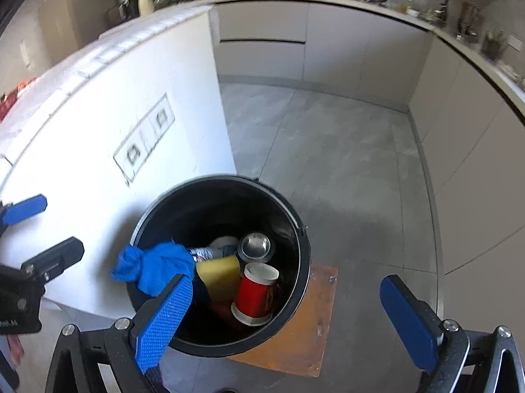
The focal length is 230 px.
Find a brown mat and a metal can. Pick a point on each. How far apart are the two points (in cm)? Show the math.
Brown mat: pixel (309, 325), depth ≈ 42.5 cm
Metal can: pixel (257, 245), depth ≈ 34.8 cm
Gap across the image ≈ 20.6 cm
Depth gap = 42.5 − 34.8 = 7.7 cm
Distance = √(gap across the image² + depth gap²) = √(20.6² + 7.7²) = 22.0 cm
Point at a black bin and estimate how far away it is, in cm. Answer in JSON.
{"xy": [302, 252], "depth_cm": 25.4}
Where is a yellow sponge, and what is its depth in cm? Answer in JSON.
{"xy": [219, 274], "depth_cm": 30.5}
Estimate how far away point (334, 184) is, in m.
1.137
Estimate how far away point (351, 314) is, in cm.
81.8
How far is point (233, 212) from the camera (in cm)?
36.0
